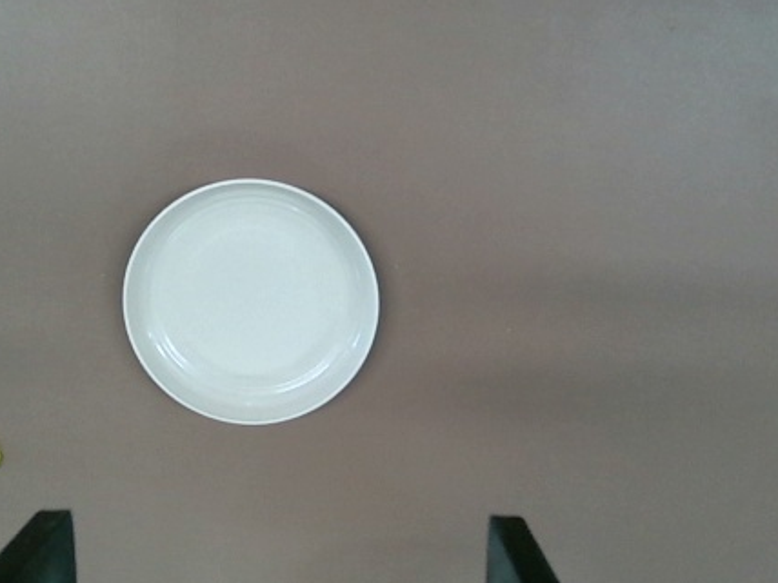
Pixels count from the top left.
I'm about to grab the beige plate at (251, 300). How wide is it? Approximately 200 millimetres
